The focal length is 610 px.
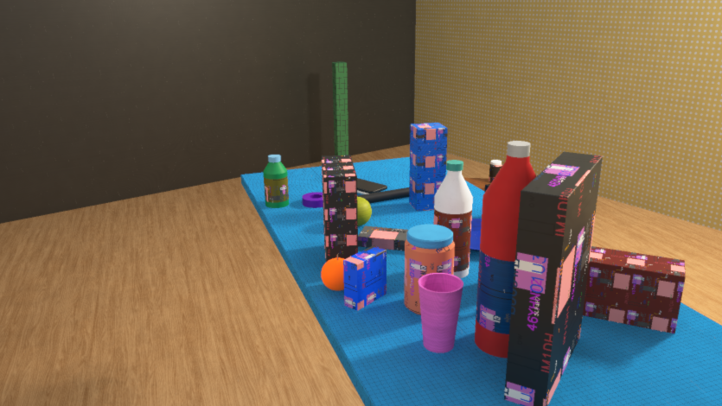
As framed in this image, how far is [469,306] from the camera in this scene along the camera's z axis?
103.6 cm

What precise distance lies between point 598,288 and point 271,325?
73.16 inches

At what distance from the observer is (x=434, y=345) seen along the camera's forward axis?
0.900m

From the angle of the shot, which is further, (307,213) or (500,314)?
(307,213)

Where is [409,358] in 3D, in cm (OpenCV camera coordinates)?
(7.1, 22.9, 88.9)

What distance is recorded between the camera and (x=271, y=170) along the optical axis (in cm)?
149.3

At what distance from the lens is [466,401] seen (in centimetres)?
79.6

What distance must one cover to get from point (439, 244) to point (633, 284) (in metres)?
0.307

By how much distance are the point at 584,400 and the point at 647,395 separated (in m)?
0.087

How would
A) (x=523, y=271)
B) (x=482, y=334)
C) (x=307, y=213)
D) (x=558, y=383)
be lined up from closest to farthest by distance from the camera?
(x=523, y=271) < (x=558, y=383) < (x=482, y=334) < (x=307, y=213)

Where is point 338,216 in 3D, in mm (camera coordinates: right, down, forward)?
(-41, 25, 1116)

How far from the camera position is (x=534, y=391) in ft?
2.529

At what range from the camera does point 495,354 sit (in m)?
0.893

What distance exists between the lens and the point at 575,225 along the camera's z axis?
746mm

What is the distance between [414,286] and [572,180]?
0.347m

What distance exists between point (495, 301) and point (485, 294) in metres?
0.019

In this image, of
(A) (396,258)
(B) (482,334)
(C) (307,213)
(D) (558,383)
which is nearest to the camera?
(D) (558,383)

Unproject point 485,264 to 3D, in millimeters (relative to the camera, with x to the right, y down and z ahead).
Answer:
(177, 88, 866)

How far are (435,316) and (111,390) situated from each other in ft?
5.736

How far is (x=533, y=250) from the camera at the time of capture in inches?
28.22

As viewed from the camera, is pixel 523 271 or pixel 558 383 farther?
pixel 558 383

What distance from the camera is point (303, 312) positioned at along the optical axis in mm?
2725
